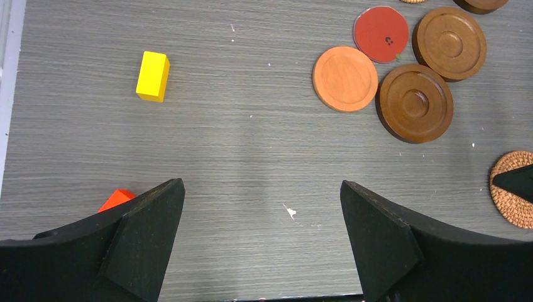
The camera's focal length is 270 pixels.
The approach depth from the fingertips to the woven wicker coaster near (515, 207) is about 95 millimeters.
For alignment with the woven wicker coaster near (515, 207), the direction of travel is right.
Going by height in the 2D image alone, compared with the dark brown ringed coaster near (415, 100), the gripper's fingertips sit lower.
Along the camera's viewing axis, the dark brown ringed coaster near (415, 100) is 368 millimeters out.
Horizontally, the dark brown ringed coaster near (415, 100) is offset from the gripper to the right.
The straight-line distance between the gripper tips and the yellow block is 219 millimeters.
